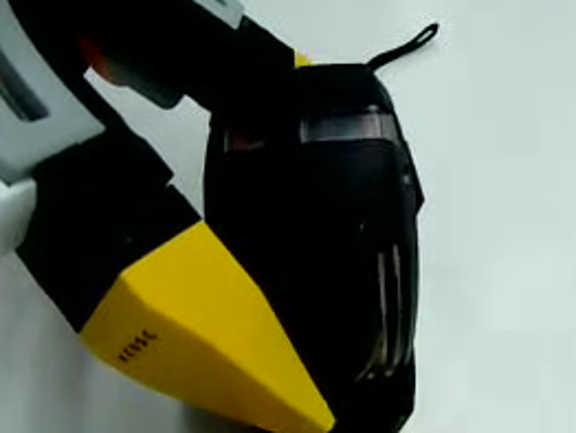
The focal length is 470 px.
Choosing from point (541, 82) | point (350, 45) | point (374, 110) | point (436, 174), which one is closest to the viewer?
point (374, 110)

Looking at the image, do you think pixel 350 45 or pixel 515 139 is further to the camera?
pixel 350 45

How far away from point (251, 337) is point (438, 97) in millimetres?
197

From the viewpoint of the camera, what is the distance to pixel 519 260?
0.520 ft

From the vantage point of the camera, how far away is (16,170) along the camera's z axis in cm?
6.5

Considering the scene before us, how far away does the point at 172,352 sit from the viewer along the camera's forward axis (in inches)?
2.93

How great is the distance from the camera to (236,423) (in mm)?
133

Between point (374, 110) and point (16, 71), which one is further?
point (374, 110)

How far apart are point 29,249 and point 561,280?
0.17 m

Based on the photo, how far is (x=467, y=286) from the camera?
0.15 m

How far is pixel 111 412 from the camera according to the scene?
13.9cm

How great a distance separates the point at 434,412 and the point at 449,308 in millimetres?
38

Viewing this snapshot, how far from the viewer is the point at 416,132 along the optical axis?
215mm

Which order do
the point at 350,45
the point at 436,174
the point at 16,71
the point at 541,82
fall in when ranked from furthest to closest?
the point at 350,45, the point at 541,82, the point at 436,174, the point at 16,71

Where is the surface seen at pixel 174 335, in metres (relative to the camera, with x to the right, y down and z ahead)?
(-0.019, 0.019, 0.072)

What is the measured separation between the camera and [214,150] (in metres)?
0.10

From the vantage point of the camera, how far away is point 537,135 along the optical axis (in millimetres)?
206

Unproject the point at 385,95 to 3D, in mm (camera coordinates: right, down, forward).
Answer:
(21, -27, 99)

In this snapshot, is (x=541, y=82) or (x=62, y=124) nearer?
(x=62, y=124)

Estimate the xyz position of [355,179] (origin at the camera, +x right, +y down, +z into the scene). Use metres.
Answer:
(0.013, -0.007, 0.089)

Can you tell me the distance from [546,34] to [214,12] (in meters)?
0.27

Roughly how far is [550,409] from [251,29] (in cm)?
15.4
